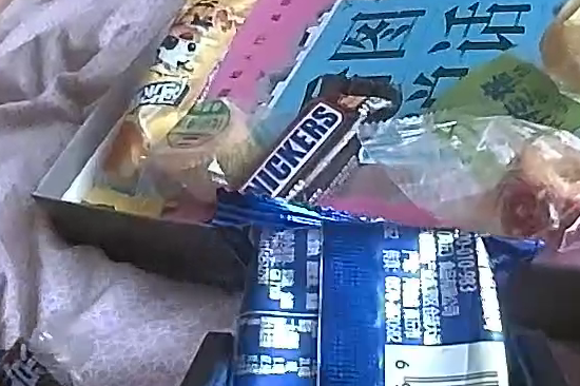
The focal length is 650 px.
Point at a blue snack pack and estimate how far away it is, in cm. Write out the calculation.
Location: (370, 353)
Edge pixels: (232, 366), (507, 385)
Apparent size = √((507 - 232)² + (385 - 366)²) = 276 px
Real size ≈ 4.7 cm
Depth = focal length · real size / apparent size = 650 · 4.7 / 276 = 11.1 cm
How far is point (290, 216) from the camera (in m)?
0.123
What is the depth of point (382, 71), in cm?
27.2
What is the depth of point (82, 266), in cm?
22.2
